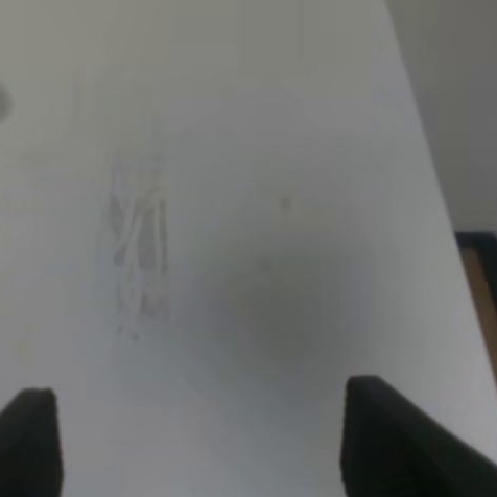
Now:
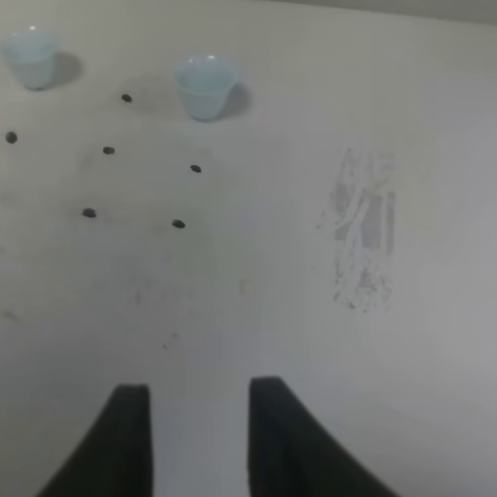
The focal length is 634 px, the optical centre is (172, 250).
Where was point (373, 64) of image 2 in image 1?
[133, 38]
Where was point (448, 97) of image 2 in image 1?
[207, 74]
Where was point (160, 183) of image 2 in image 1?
out of view
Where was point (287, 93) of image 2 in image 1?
[48, 86]
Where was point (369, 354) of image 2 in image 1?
[153, 386]
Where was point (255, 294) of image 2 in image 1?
[41, 345]
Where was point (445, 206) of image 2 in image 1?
[210, 208]
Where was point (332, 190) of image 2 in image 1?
[106, 206]
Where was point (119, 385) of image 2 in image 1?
out of view
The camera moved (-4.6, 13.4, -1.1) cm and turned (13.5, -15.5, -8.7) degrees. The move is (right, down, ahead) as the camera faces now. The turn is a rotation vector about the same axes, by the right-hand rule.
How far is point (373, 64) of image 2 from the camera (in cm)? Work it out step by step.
Match in image 1: (133, 38)
Lens distortion: small
Without the rotation = (133, 38) rotated by (-13.5, 15.5, 8.7) degrees = (325, 201)
Disparity in y = 201 - 64 = 137 px
Pixels from centre = 201 - 250 = -49 px
Depth = (focal length × move down - pixels from centre × move ahead) / disparity = (634 × 13.4 - (-49) × (-1.1)) / 137 = (8495.6 - 53.9) / 137 = 8441.7 / 137 = 61.6 cm
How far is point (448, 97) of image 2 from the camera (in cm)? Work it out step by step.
Match in image 1: (207, 74)
Lens distortion: small
Without the rotation = (207, 74) rotated by (-13.5, 15.5, 8.7) degrees = (398, 243)
Disparity in y = 243 - 97 = 146 px
Pixels from centre = 243 - 250 = -7 px
Depth = (focal length × move down - pixels from centre × move ahead) / disparity = (634 × 13.4 - (-7) × (-1.1)) / 146 = (8495.6 - 7.7) / 146 = 8487.9 / 146 = 58.1 cm
